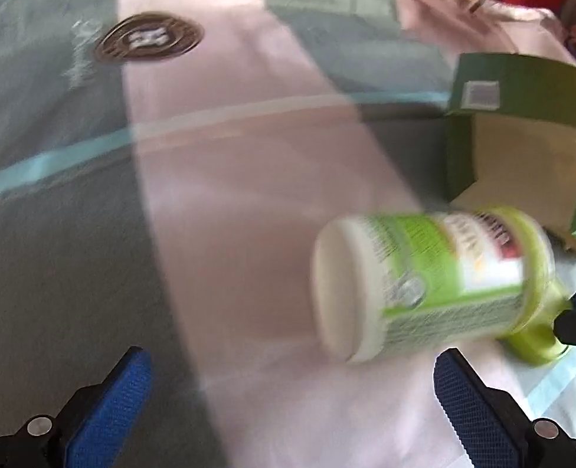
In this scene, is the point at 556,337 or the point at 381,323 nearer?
the point at 381,323

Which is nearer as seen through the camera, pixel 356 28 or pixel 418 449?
pixel 418 449

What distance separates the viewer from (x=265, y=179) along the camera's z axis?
0.563 ft

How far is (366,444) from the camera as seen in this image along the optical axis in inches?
4.51

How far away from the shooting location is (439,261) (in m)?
0.10

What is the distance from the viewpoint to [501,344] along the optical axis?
14.8 centimetres

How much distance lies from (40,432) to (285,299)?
101 millimetres

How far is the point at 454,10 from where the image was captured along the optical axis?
1.144ft

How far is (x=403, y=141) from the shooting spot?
21.1cm

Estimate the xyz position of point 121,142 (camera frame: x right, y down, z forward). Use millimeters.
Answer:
(-86, -48, 169)

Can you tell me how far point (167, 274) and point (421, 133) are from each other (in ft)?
0.59

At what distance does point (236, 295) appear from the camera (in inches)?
5.41

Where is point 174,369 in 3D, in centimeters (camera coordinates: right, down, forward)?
(-4.1, 4.8, 11.8)

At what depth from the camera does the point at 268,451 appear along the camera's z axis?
0.11m

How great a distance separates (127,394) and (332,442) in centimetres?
7.3

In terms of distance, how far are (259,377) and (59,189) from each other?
0.416 ft

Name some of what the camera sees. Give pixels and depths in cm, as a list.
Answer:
- cloth-covered table (36, 237): 13.4 cm

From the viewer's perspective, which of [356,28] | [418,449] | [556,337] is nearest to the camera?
[418,449]
